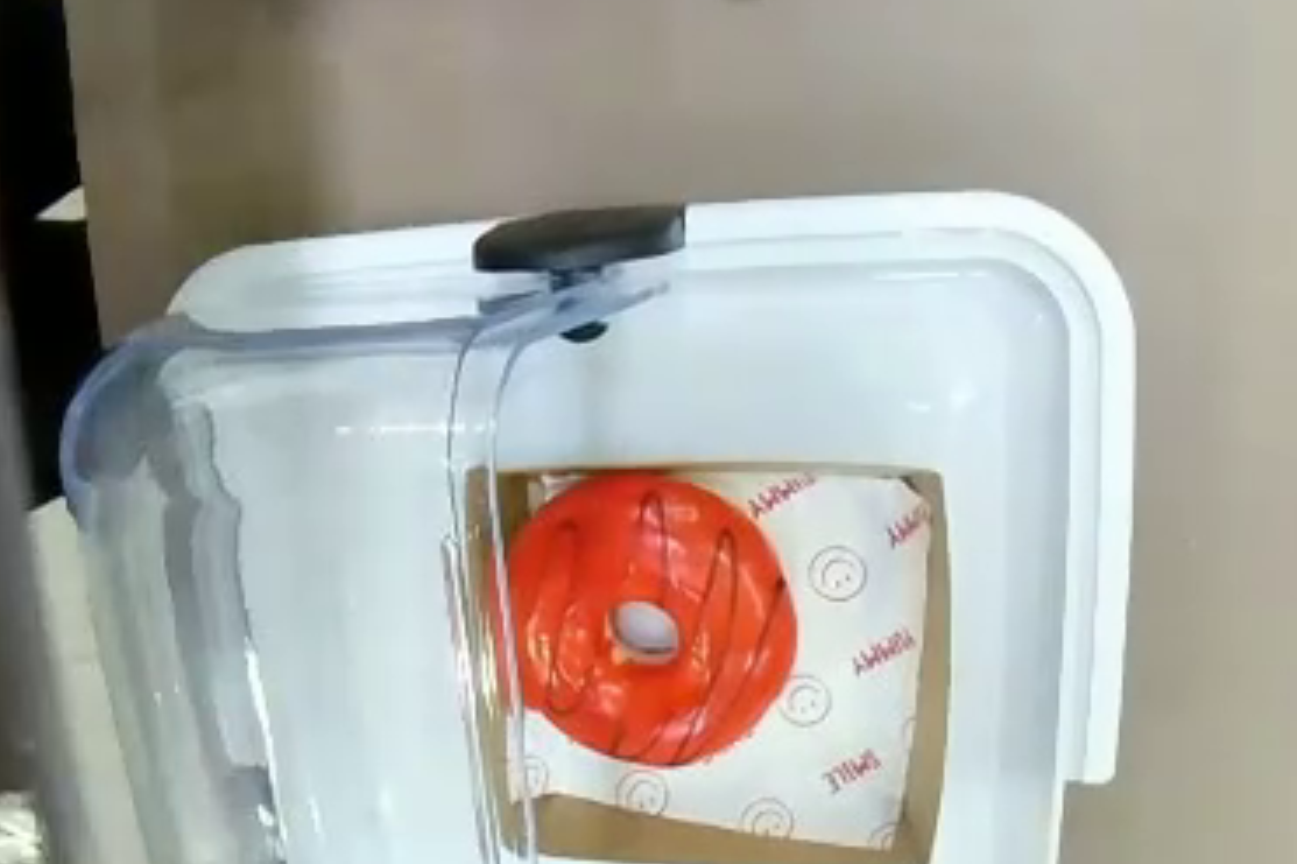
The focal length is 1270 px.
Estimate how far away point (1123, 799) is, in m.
0.40
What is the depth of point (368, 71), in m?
0.38
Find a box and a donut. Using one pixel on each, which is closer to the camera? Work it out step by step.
Box: at (575, 827), depth: about 42.4 cm
Donut: at (655, 617), depth: about 37.8 cm
Depths: 37.8 < 42.4
Answer: donut
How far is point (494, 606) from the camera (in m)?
0.39
